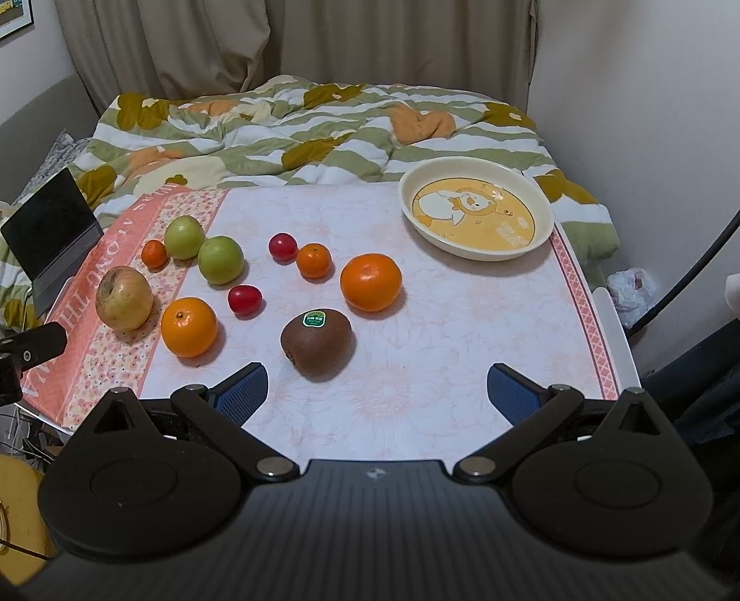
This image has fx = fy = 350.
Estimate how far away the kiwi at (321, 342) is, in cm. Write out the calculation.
Actual size ≈ 6.0 cm
Opposite edges: (284, 352), (353, 335)
Apparent size = √((353 − 284)² + (352 − 335)²) = 71 px
Distance from the camera = focal length × actual size / apparent size = 350 × 6.0 / 71 = 29.6 cm
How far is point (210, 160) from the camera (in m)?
0.823
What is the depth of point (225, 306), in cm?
34.5
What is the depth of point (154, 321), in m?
0.330
